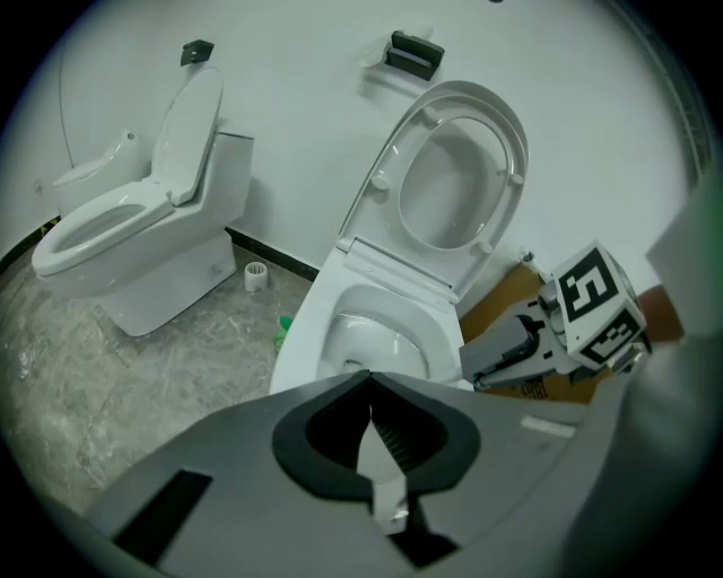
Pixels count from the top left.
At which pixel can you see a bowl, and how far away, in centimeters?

x=373, y=326, 47.6 cm

